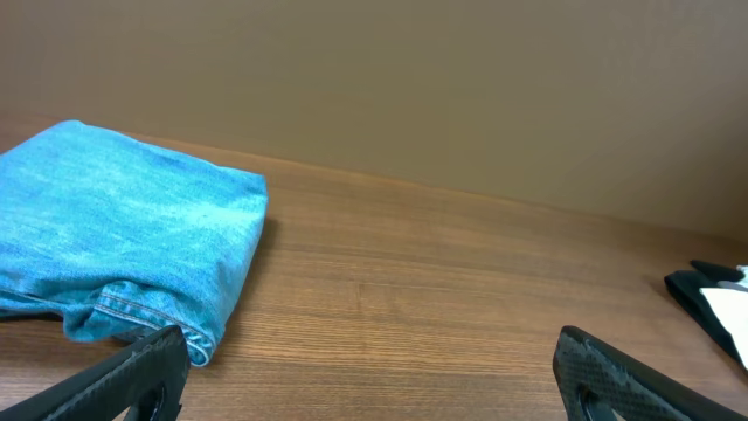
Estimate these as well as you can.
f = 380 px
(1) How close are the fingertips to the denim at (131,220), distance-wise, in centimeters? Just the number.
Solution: 29.5
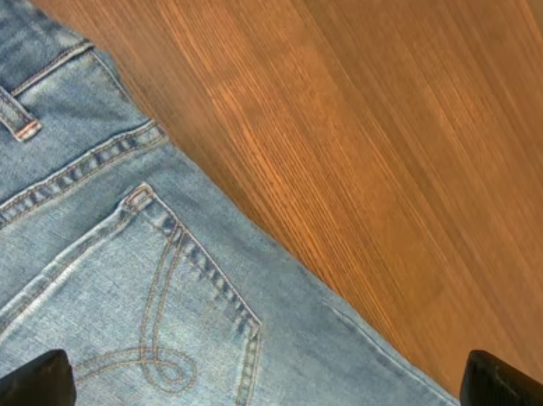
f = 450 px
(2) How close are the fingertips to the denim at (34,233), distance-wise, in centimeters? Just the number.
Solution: 20.5
